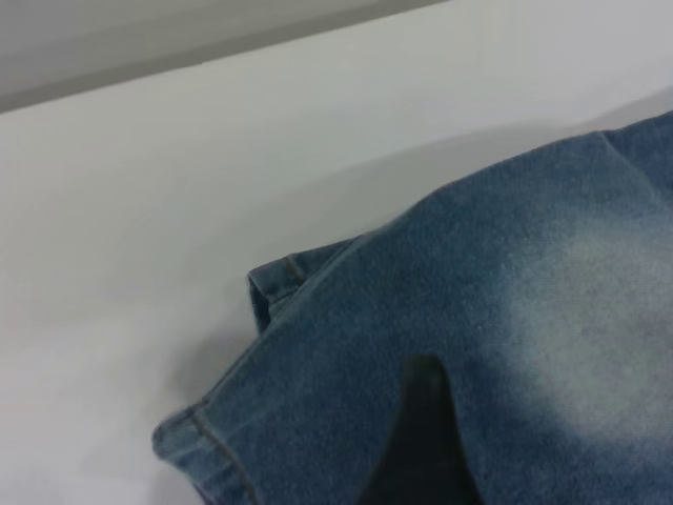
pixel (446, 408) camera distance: 10.6 cm
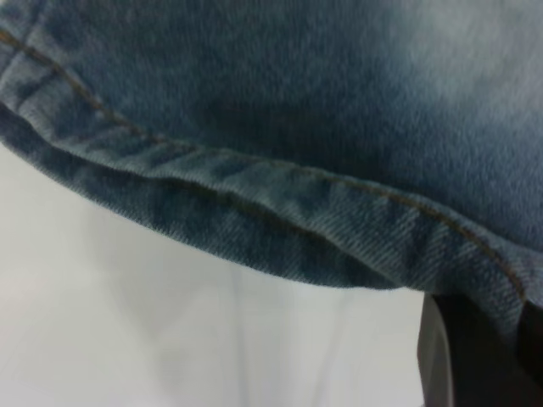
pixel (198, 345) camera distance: 25.9 cm
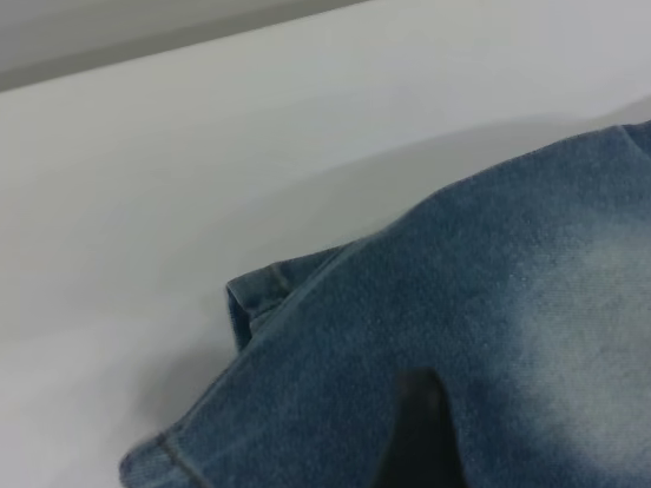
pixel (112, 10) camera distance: 32.8 cm
